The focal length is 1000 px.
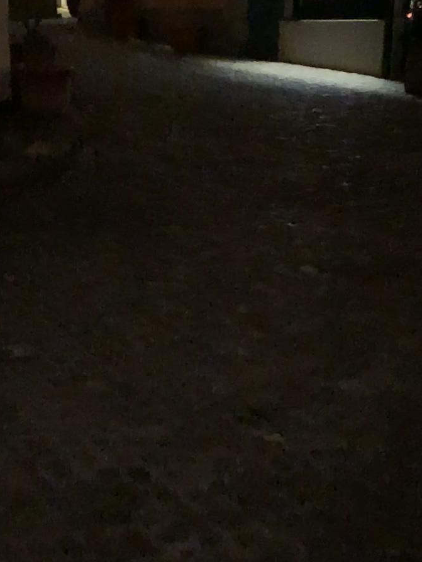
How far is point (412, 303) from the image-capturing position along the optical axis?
4.48 m

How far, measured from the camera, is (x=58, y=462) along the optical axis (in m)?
2.91

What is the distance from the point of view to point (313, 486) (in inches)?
111

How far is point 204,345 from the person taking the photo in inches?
153

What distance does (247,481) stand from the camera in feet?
9.32

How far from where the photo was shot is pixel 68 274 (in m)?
4.77
